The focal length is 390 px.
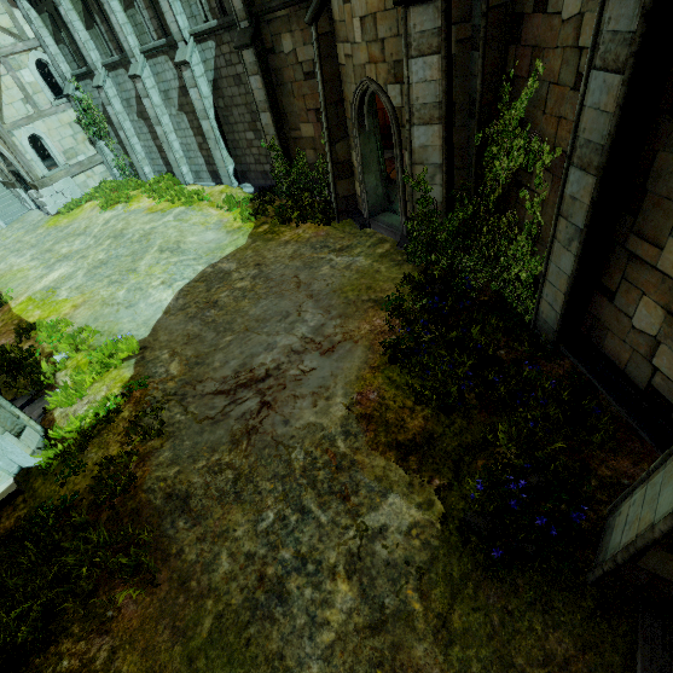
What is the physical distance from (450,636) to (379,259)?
8.53 m

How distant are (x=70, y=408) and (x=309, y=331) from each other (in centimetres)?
563

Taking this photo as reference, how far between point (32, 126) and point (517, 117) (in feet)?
81.7

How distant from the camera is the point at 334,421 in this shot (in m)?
7.02

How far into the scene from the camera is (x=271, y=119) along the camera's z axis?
14063mm

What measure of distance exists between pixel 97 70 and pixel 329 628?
24.5 meters

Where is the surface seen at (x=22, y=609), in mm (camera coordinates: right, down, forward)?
(-4345, 3774, 5288)

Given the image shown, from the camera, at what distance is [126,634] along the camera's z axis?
5.09 meters

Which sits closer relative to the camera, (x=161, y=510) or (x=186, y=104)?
(x=161, y=510)

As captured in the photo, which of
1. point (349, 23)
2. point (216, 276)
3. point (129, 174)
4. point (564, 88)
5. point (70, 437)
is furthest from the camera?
point (129, 174)

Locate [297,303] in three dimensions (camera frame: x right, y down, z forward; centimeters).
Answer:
(-101, -85, 1002)

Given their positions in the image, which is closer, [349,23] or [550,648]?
[550,648]

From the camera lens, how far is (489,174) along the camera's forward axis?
8.26m

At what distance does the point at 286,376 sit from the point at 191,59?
45.6 feet

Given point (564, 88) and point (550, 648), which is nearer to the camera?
point (550, 648)

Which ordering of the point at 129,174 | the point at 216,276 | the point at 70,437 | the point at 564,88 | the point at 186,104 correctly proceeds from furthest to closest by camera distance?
the point at 129,174 > the point at 186,104 > the point at 216,276 > the point at 70,437 > the point at 564,88

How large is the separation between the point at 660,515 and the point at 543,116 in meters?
6.28

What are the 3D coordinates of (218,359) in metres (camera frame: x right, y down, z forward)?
(-2.80, 0.54, 9.10)

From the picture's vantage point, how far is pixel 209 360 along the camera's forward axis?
9136mm

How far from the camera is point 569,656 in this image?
4.24 meters

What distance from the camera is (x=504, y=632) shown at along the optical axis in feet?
14.7

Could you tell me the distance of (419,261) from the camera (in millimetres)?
9927

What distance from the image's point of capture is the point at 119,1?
51.1 ft
